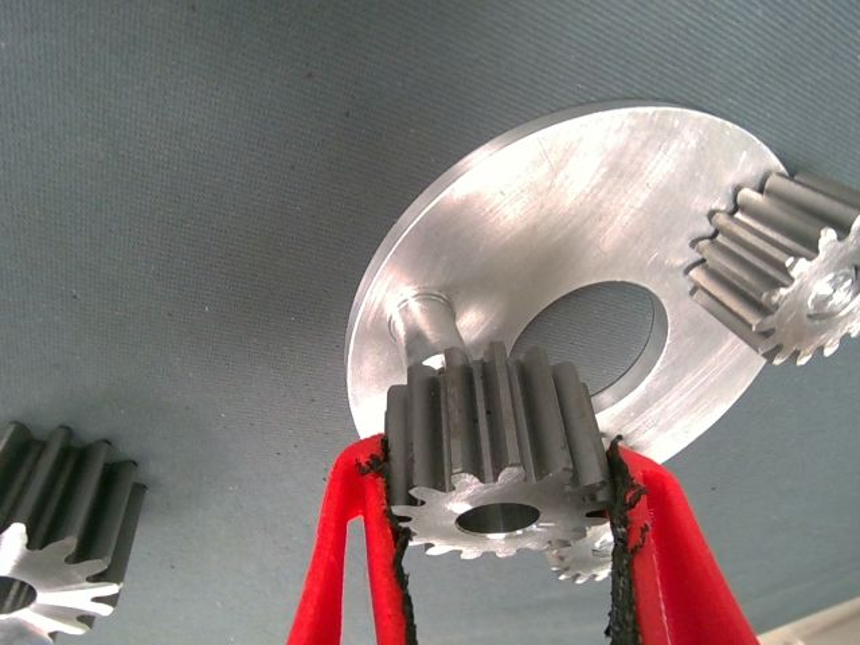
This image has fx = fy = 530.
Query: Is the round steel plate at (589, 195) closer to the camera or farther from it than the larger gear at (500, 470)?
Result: Farther.
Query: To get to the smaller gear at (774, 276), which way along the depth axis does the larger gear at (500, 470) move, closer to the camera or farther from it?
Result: Farther.
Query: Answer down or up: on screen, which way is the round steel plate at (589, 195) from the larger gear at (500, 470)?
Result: Up.
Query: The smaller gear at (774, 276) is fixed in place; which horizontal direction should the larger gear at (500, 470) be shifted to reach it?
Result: Right.
